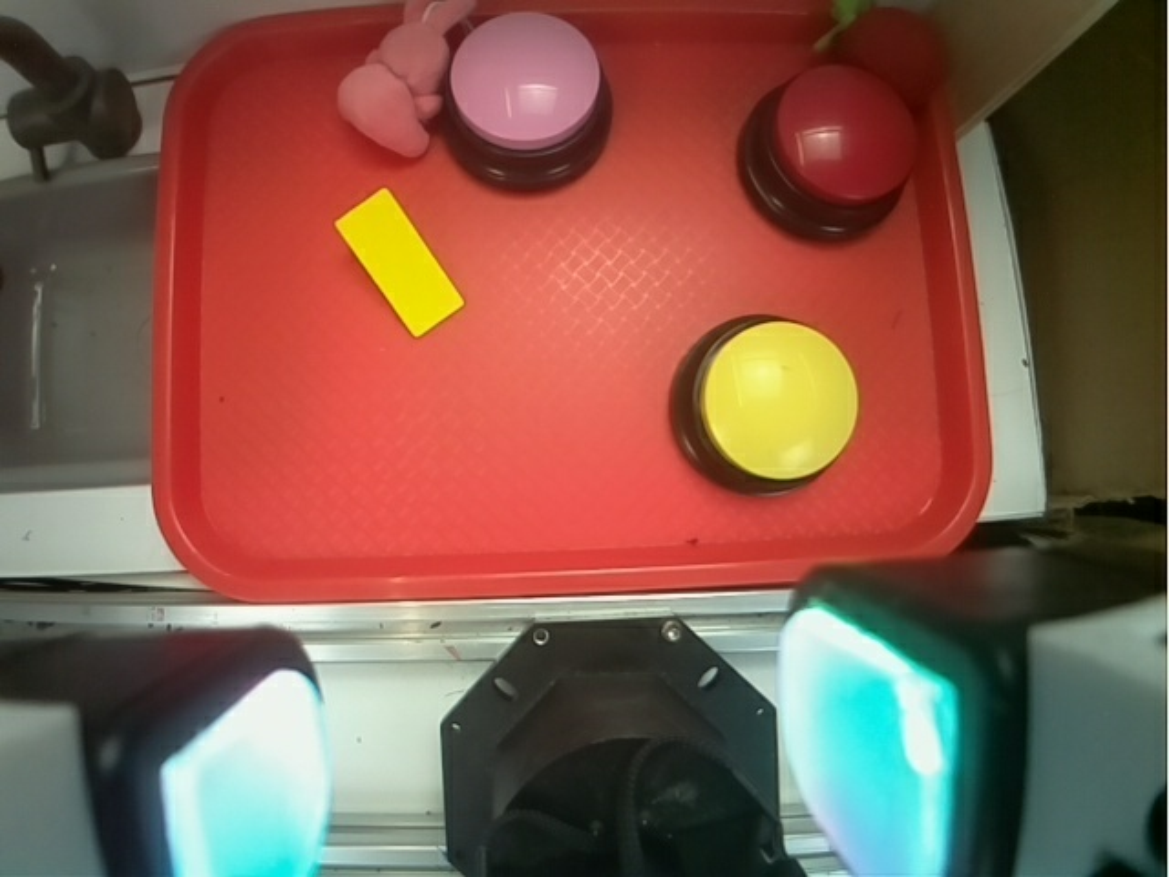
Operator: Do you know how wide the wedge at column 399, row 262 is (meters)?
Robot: Approximately 0.03 meters
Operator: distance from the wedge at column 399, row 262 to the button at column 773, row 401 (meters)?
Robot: Approximately 0.18 meters
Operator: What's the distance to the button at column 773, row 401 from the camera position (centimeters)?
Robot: Approximately 26 centimeters
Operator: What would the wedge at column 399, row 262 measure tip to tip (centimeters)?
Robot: Approximately 6 centimeters
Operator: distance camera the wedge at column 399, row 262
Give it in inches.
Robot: Approximately 11 inches
